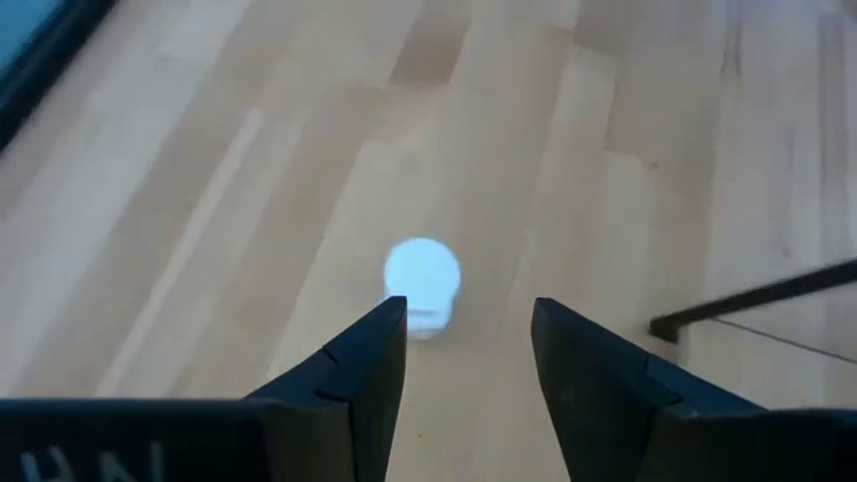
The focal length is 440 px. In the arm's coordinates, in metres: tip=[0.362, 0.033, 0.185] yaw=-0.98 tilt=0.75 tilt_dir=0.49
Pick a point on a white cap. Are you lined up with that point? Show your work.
White cap: pixel (421, 268)
Spot straight below the gripper: (421, 386)
Offset right in the picture ≈ -0.007 m
Offset up in the picture ≈ 0.051 m
Picture right, in the arm's axes = (cos(yaw), sin(yaw)) = (cos(-0.98), sin(-0.98)) = (0.557, -0.830)
Picture up, in the arm's axes = (-sin(yaw), cos(yaw)) = (0.830, 0.557)
Move = offset right × picture right + offset up × picture up = -0.007 × (0.557, -0.830) + 0.051 × (0.830, 0.557) = (0.038, 0.034) m
Goal = tip + move = (0.362, 0.033) + (0.038, 0.034) = (0.400, 0.067) m
Distance to move = √(0.038² + 0.034²) = 0.051 m
Lined up (within 0.02 m)? 0.051 ≥ 0.02, so no
